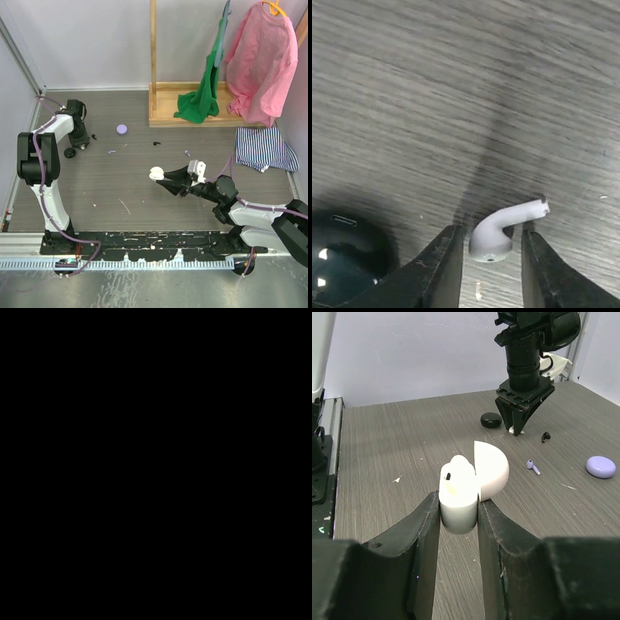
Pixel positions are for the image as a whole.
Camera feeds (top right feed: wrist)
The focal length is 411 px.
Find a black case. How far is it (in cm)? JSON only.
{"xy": [326, 256], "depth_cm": 13.5}
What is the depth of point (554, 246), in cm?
15.2
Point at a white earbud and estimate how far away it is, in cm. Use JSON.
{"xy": [496, 233], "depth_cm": 14.6}
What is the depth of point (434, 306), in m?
0.082
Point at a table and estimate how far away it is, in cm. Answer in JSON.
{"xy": [370, 30], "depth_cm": 11.8}
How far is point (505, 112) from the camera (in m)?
0.128
